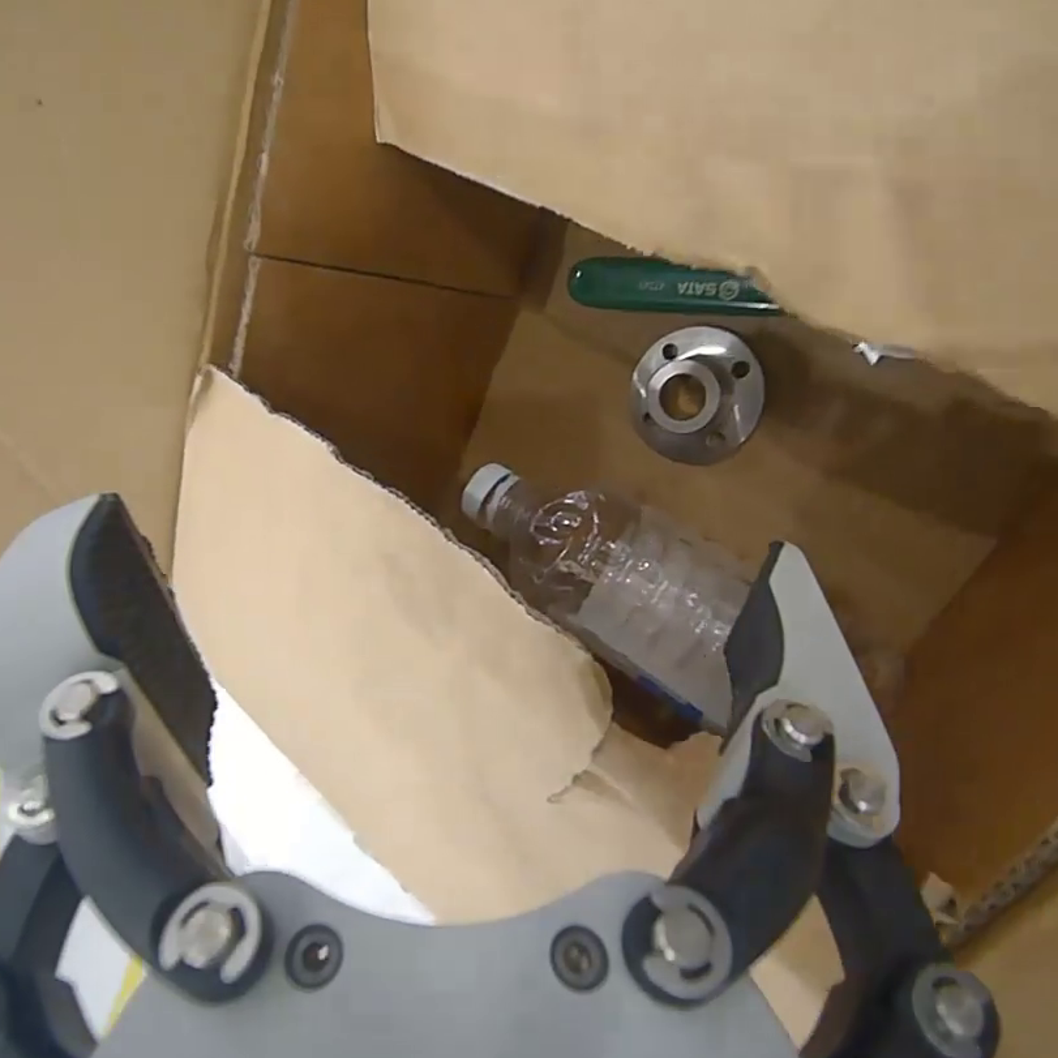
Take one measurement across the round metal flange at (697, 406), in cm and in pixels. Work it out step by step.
Real size ~ 6.0 cm
Edge pixels: (697, 324), (697, 465)
Apparent size = 465 - 324 = 141 px
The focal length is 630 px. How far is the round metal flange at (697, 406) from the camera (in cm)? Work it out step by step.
Distance from the camera = focal length * real size / apparent size = 630 * 6.0 / 141 = 26.8 cm
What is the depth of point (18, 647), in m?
0.084
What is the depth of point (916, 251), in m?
0.115
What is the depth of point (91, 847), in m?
0.069
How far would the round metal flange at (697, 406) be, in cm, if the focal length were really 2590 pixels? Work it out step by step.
Distance from the camera = focal length * real size / apparent size = 2590 * 6.0 / 141 = 110.2 cm
